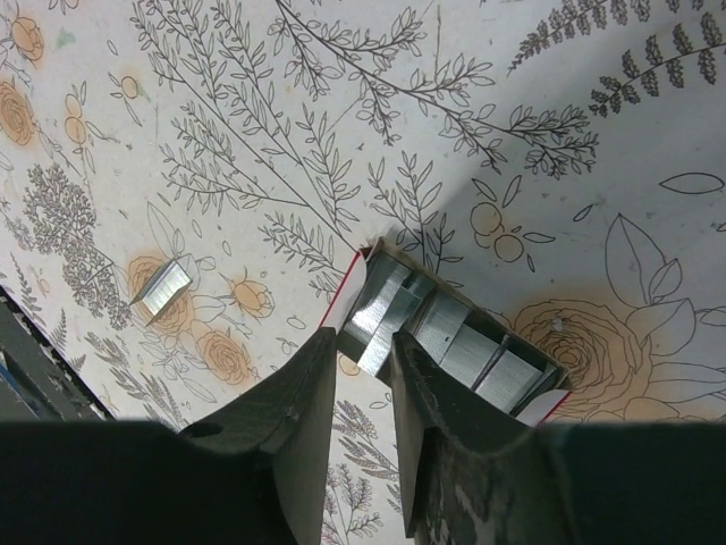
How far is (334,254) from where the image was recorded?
167 millimetres

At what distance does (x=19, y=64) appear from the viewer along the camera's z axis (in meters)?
0.207

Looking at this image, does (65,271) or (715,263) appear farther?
(65,271)

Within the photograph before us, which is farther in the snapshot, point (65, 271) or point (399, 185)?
point (65, 271)

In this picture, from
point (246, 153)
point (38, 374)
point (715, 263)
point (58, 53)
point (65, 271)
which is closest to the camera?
point (715, 263)

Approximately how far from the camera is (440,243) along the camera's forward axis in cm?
14.8

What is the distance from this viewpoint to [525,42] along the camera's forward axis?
118 millimetres

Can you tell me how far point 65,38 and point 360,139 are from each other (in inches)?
5.18

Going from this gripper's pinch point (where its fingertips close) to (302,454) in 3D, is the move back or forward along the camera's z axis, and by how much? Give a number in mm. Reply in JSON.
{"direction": "back", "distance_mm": 70}

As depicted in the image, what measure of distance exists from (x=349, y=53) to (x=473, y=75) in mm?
36

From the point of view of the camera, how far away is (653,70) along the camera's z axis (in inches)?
4.28

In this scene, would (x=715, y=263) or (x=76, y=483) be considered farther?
(x=715, y=263)

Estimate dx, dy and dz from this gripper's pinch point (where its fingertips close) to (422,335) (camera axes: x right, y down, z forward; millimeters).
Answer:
(18, -1, 2)

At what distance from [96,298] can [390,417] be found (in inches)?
6.35

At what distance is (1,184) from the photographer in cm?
24.6

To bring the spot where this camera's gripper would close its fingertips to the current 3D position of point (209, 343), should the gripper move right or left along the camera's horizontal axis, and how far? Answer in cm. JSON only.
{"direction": "left", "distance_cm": 6.8}

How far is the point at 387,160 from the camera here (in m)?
0.146

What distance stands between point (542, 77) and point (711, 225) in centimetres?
5.3

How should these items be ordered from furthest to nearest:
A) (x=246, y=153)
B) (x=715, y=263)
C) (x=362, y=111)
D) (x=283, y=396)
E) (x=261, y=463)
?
(x=246, y=153) → (x=362, y=111) → (x=715, y=263) → (x=283, y=396) → (x=261, y=463)

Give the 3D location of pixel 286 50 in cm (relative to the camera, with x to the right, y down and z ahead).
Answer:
(-2.3, -6.7, 14.8)

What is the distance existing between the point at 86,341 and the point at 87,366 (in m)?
0.018

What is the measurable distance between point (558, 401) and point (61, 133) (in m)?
0.221

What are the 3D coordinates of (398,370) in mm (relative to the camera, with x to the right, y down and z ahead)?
(9, 24, 120)

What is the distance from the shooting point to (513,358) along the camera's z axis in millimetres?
142

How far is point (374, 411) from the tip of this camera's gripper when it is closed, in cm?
4.9

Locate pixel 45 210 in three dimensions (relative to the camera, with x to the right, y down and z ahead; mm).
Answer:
(-154, -30, 237)

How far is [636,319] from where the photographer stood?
0.424ft
